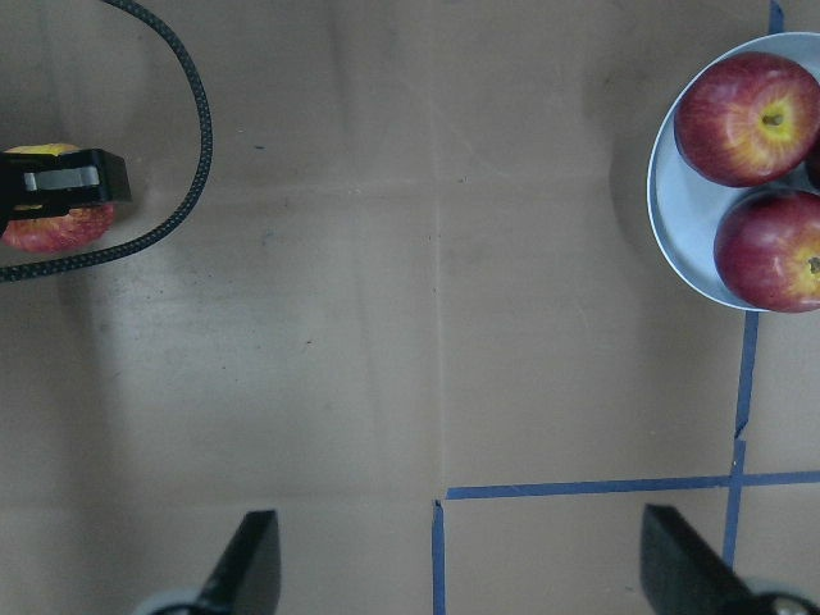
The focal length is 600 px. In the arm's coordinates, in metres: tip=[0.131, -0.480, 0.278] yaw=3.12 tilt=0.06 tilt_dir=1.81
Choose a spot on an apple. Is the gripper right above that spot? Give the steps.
Apple: at (747, 118)
Going straight down, the gripper lands at: (426, 328)
Error right in the picture ≈ 0.181 m
Error up in the picture ≈ 0.132 m
Picture right, in the arm's axes = (cos(yaw), sin(yaw)) = (cos(3.12), sin(3.12)) = (-1.000, 0.022)
Picture up, in the arm's axes = (-sin(yaw), cos(yaw)) = (-0.022, -1.000)
Move = error right × picture right + error up × picture up = 0.181 × (-1.000, 0.022) + 0.132 × (-0.022, -1.000) = (-0.184, -0.128) m
New position = tip + move = (0.131, -0.480) + (-0.184, -0.128) = (-0.053, -0.608) m
Distance to move = √((-0.184)² + (-0.128)²) = 0.224 m
Lined up (within 0.02 m)? 0.224 ≥ 0.02, so no
